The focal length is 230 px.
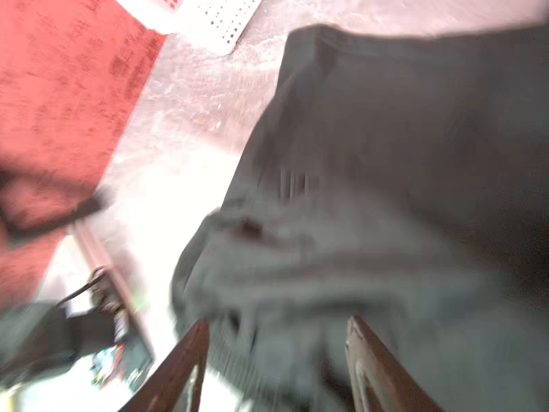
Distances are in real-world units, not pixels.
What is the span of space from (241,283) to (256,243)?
4.5 cm

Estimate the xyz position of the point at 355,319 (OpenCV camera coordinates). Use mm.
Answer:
(32, 42, 92)

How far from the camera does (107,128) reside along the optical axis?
1.708 feet

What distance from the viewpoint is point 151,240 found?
39.7 centimetres

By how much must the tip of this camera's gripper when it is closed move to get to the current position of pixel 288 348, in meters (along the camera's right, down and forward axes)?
(0.015, 0.080, 0.130)

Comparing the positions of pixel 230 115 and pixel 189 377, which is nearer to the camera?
pixel 189 377

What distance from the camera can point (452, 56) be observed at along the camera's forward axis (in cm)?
21.7

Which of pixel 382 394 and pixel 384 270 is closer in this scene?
pixel 382 394

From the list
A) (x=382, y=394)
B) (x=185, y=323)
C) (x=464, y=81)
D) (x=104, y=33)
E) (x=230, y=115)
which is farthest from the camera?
(x=104, y=33)

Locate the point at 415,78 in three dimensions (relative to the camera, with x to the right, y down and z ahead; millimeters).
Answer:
(141, -121, 230)

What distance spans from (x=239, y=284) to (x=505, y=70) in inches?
12.28

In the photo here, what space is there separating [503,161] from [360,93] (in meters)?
0.141

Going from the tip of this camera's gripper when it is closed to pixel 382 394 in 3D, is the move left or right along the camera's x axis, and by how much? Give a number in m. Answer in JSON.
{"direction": "right", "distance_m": 0.032}

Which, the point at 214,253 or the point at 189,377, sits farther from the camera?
the point at 214,253

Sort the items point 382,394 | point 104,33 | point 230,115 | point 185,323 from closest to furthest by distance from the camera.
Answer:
1. point 382,394
2. point 185,323
3. point 230,115
4. point 104,33

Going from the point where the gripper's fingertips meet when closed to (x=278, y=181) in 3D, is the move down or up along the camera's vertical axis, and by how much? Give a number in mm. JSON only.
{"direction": "up", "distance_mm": 75}

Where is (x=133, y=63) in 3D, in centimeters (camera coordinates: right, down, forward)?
(-30.9, -29.2, 49.7)

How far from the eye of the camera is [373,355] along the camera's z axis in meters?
0.073

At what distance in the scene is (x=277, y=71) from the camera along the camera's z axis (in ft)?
1.046

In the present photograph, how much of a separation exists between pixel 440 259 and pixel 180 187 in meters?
0.356

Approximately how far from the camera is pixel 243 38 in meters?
0.362

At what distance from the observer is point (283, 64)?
1.023 ft

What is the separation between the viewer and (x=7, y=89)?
1.273 feet

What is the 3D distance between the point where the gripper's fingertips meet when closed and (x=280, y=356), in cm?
16.0

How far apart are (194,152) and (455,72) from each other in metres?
0.346

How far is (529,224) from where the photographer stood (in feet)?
0.547

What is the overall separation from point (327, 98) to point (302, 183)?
0.340 ft
